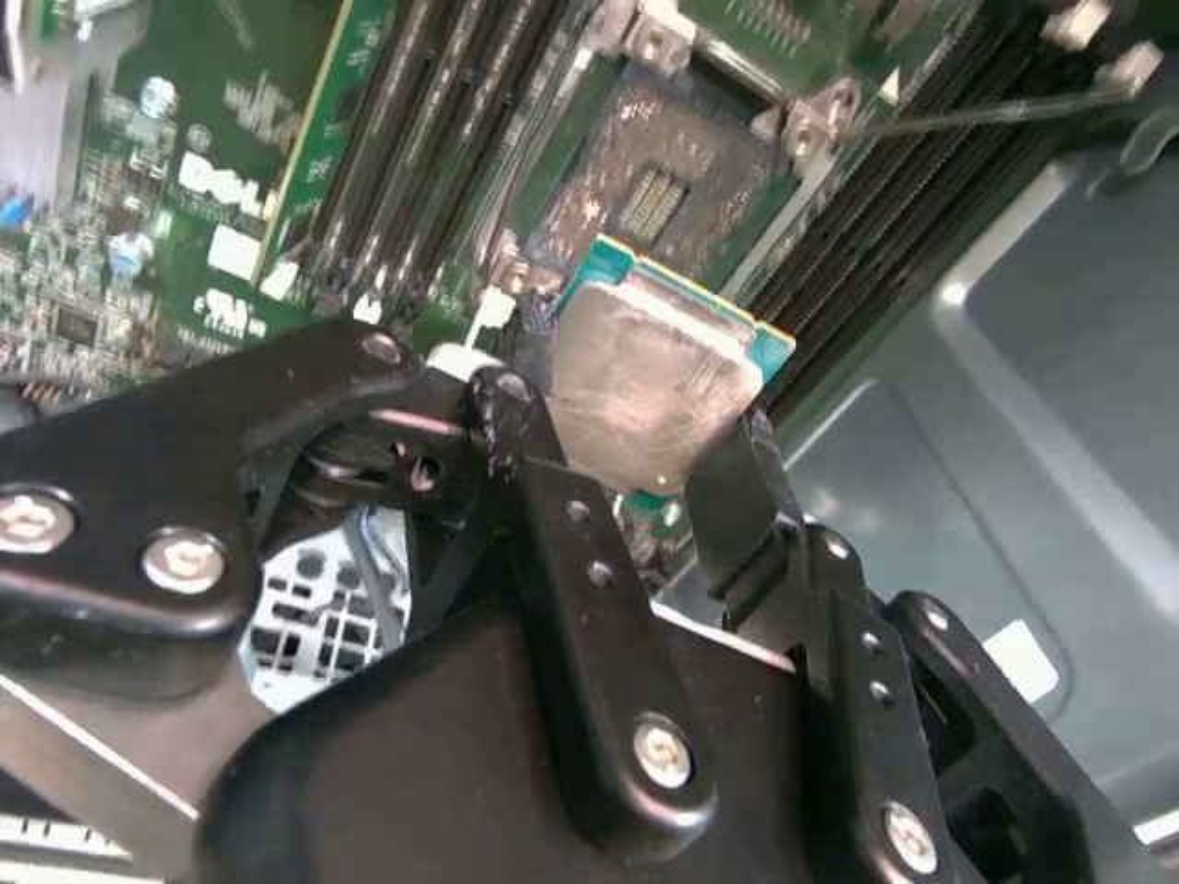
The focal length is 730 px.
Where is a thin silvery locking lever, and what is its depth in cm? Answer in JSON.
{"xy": [975, 115], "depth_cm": 19.0}
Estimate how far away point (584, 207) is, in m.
0.196
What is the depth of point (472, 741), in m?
0.062
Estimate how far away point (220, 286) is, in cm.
20.9
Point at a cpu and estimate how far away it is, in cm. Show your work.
Pixel: (653, 378)
Opposite edges: (555, 330), (725, 427)
Size in the image = sqrt((725 - 555)**2 + (427 - 330)**2) = 196 px
Real size ~ 4.0 cm
Distance = focal length * real size / size in the image = 730 * 4.0 / 196 = 14.9 cm
